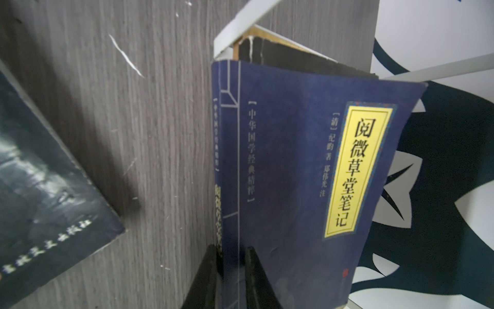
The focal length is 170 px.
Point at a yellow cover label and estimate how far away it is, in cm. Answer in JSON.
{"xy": [366, 123], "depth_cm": 11.6}
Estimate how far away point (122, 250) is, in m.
0.118
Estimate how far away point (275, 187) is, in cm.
10.0
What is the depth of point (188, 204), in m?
0.138
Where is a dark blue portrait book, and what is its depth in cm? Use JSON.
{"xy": [306, 131], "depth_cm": 10.3}
